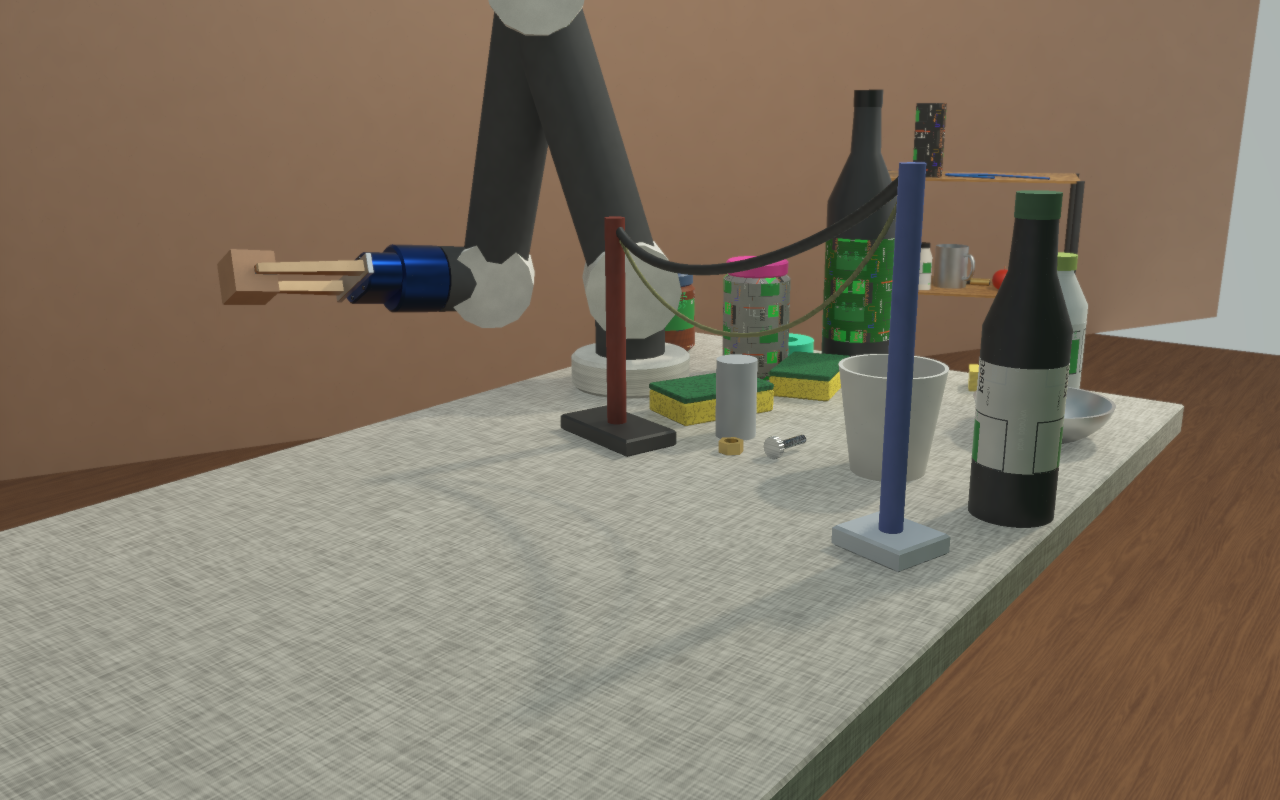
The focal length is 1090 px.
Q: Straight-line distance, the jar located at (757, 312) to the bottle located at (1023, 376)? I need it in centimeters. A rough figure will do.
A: About 44 cm.
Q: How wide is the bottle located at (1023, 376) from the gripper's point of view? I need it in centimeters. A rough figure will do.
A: Just about 6 cm.
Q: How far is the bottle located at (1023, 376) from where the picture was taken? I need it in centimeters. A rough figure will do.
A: The depth is 74 cm.
